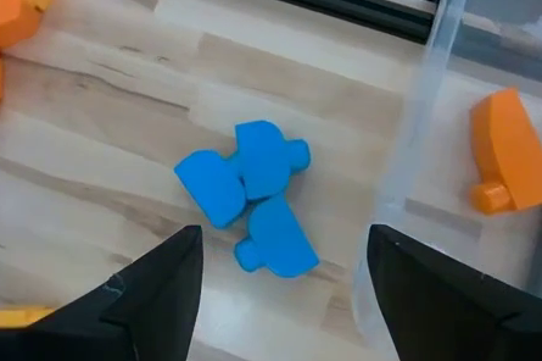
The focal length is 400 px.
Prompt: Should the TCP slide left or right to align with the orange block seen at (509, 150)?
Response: Right.

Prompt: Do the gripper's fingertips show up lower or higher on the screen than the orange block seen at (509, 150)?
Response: Lower.

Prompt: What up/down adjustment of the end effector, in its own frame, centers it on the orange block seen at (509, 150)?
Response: Down 1.4 inches.

